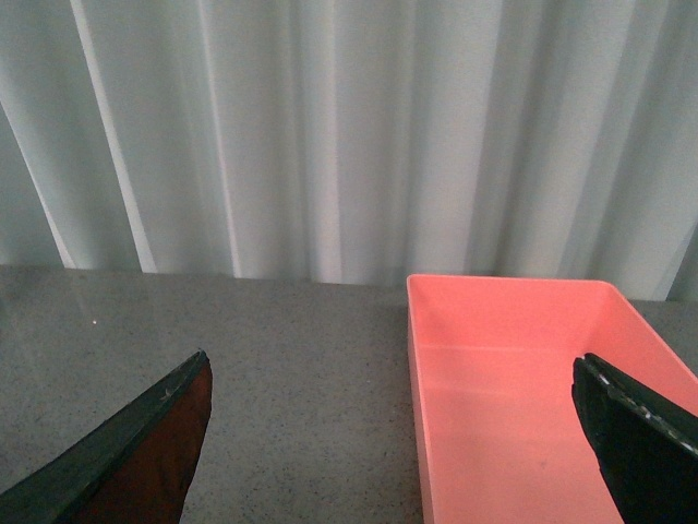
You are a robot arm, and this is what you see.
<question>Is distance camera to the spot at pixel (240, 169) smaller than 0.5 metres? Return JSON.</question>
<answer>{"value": false}</answer>
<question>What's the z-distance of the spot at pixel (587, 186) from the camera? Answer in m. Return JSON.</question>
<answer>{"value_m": 0.586}</answer>
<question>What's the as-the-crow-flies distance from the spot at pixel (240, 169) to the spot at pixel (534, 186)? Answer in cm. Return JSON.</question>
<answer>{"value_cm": 41.9}</answer>
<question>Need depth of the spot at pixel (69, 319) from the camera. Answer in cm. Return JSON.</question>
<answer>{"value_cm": 61.0}</answer>
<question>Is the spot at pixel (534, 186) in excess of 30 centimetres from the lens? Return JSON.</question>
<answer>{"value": true}</answer>
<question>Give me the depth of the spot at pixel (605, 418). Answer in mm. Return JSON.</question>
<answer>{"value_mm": 87}</answer>
